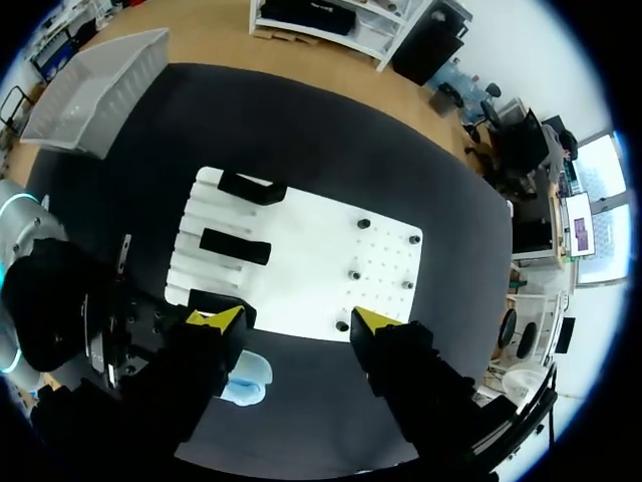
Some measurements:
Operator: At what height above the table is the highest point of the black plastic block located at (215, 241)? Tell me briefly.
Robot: Its top is 4.3 centimeters up.
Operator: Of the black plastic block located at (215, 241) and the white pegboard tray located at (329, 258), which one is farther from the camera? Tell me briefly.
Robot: The white pegboard tray is further away.
